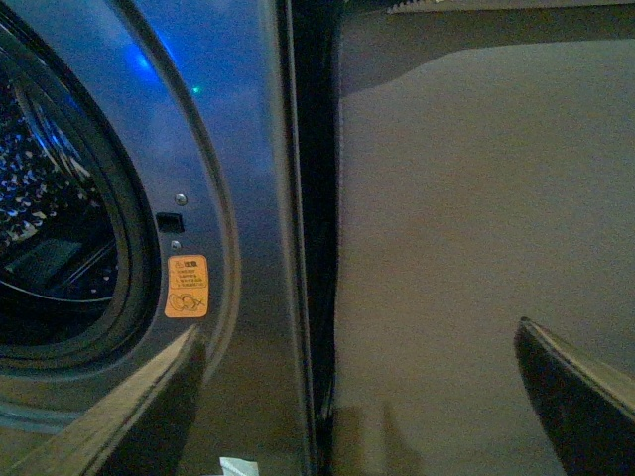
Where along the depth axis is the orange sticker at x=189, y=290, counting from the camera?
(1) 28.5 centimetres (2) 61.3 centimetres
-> 1
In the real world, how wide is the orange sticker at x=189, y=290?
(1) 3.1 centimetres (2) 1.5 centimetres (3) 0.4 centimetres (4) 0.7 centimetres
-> 1
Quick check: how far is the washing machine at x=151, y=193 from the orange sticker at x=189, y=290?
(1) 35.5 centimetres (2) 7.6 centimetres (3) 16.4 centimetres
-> 2
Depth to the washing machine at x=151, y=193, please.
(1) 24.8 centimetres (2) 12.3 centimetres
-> 1
